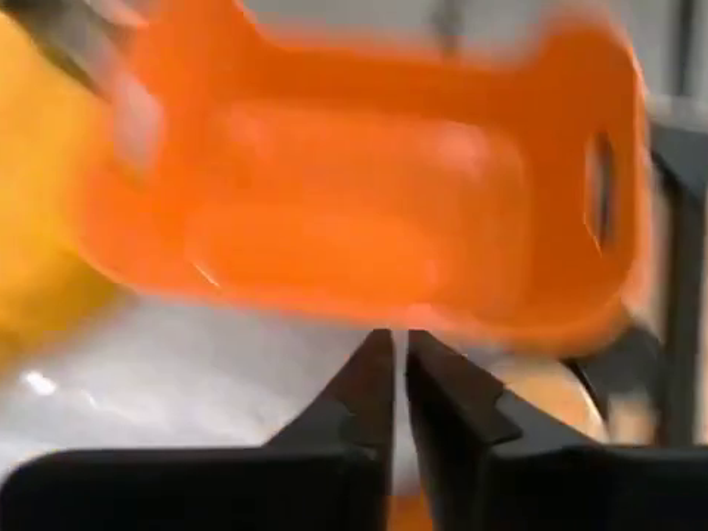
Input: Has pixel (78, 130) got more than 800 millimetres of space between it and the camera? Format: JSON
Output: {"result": false}
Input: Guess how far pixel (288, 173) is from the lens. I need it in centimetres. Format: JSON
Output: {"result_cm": 35.2}
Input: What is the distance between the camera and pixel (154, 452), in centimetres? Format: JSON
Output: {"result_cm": 3.7}
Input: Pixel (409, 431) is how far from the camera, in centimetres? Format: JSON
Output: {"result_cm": 31.6}
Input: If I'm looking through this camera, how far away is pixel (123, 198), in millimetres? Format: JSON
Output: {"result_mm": 277}
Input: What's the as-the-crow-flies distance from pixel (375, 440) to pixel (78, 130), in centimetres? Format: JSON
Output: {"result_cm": 32.8}
